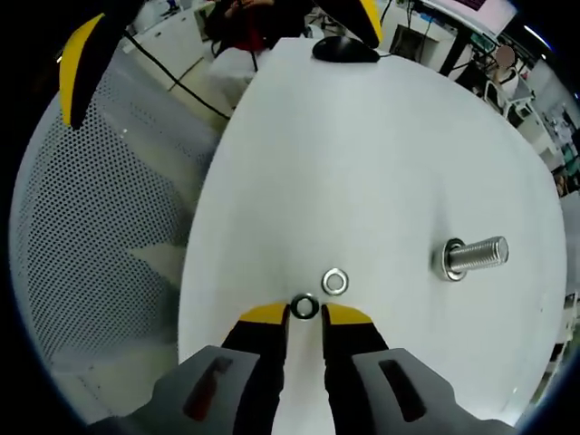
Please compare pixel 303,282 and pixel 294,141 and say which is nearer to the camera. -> Pixel 303,282, by the look of it.
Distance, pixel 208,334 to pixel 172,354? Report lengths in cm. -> It's about 5.6 centimetres.
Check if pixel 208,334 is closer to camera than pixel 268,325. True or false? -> False
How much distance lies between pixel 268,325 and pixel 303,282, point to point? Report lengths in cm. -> Estimated: 5.1 centimetres.
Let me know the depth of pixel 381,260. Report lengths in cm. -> The depth is 12.8 centimetres.
